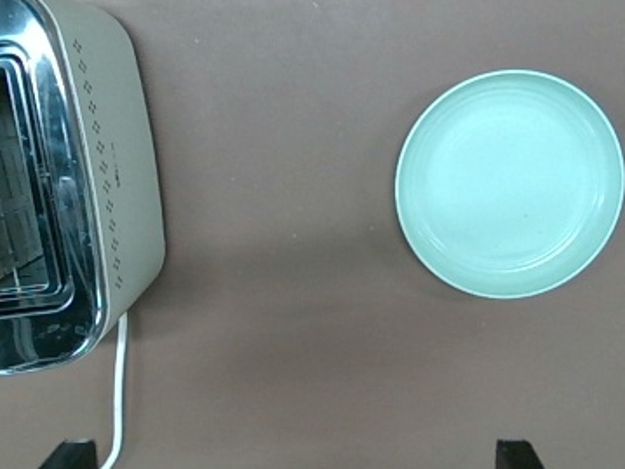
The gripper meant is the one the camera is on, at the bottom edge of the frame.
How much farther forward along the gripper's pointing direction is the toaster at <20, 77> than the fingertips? 247 millimeters.
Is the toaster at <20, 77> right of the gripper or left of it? The toaster at <20, 77>? left.
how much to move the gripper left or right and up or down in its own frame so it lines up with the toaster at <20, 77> It's 182 millimeters left and 114 millimeters up in the gripper's frame.
